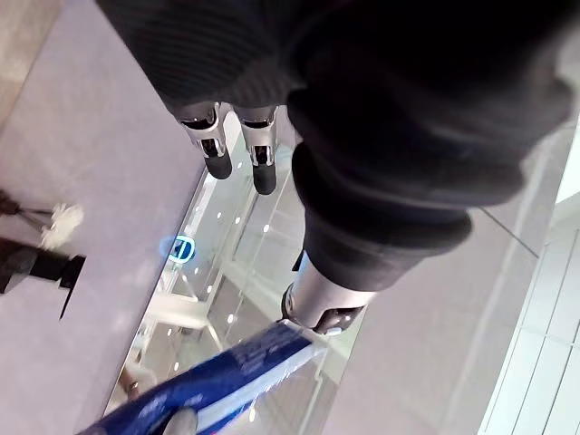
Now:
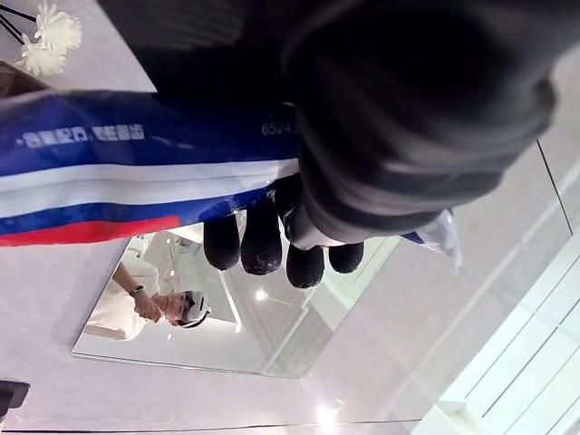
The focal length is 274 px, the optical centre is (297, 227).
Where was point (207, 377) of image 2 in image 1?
out of view
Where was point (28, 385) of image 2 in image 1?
out of view
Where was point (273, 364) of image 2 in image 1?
out of view
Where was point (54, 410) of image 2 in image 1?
out of view
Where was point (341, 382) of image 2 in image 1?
out of view
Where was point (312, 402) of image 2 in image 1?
out of view
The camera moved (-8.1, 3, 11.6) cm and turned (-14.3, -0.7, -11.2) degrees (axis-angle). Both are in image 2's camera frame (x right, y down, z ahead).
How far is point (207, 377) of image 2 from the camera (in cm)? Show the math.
Match in image 1: out of view, so can't triangulate
Depth ≈ 72.3 cm
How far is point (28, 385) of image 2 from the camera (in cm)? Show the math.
Match in image 1: out of view, so can't triangulate
Depth ≈ 49.4 cm
